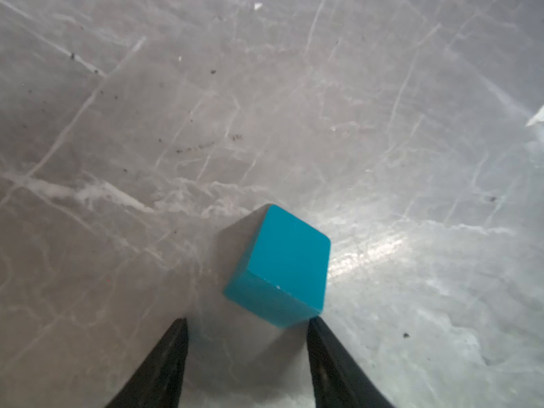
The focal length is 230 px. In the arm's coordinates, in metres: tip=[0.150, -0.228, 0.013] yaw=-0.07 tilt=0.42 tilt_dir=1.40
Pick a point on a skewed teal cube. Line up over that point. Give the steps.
Skewed teal cube: at (278, 269)
Going straight down, the gripper lands at: (245, 325)
Error right in the picture ≈ 0.010 m
Error up in the picture ≈ 0.030 m
Picture right, in the arm's axes = (cos(yaw), sin(yaw)) = (cos(-0.07), sin(-0.07)) = (0.998, -0.070)
Picture up, in the arm's axes = (-sin(yaw), cos(yaw)) = (0.070, 0.998)
Move = error right × picture right + error up × picture up = 0.010 × (0.998, -0.070) + 0.030 × (0.070, 0.998) = (0.012, 0.029) m
Goal = tip + move = (0.150, -0.228) + (0.012, 0.029) = (0.162, -0.199) m
Length of the move = √(0.012² + 0.029²) = 0.031 m
Already lined up (within 0.02 m)? 0.031 ≥ 0.02, so no
